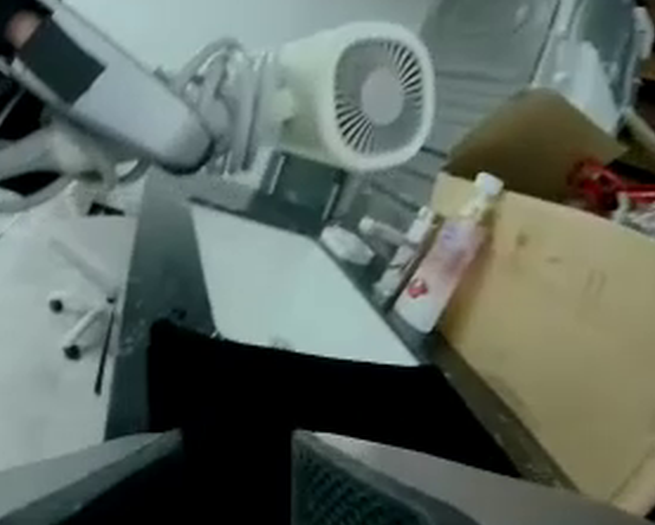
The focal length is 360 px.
[request] What distance is the point at <502, 39> from the camera at?
[reply] approximately 89.5 centimetres
[request] How far does the point at <109, 275> lie from the point of view of this shot?
[reply] approximately 97.3 centimetres
[request] farther from camera: the point at <336, 310> than the point at <528, 204>? Write 1 for yes and 0 for no.
[reply] 1
[request] dist the point at <502, 39> to the point at <154, 5>?
[reply] approximately 197.6 centimetres
